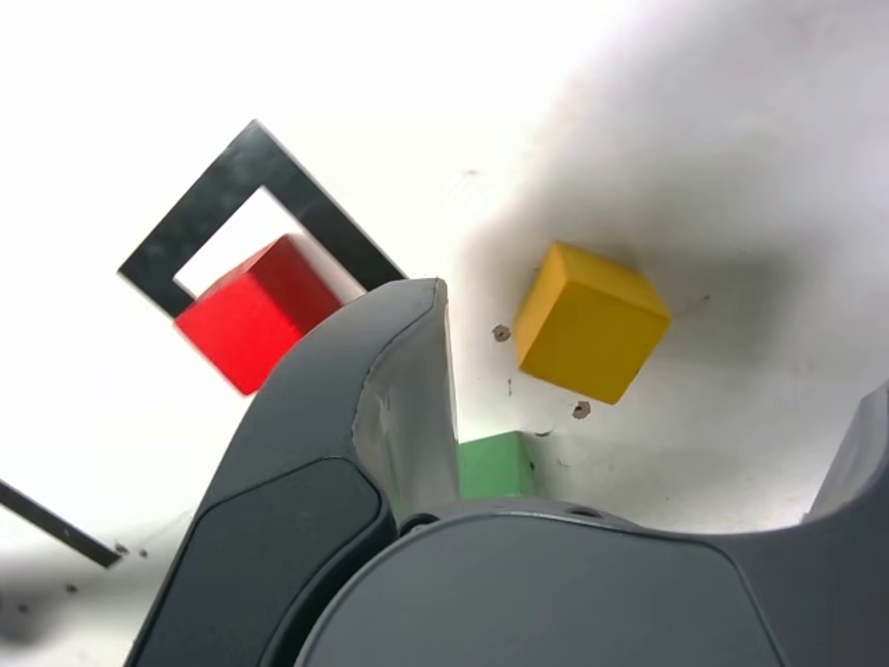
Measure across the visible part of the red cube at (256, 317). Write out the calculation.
True span: about 5.5 cm
Endpoints: (209, 361), (312, 265)
Span in pixels = sqrt((312 - 209)^2 + (361 - 265)^2) = 141 px
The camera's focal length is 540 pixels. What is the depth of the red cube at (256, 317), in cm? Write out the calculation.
Depth = focal length * true span / span in pixels = 540 * 5.5 / 141 = 21.1 cm
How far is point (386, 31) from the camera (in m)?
0.183
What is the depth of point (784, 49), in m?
0.176
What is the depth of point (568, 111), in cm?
19.1
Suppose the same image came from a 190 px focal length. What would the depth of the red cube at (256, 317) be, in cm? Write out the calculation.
Depth = focal length * true span / span in pixels = 190 * 5.5 / 141 = 7.4 cm
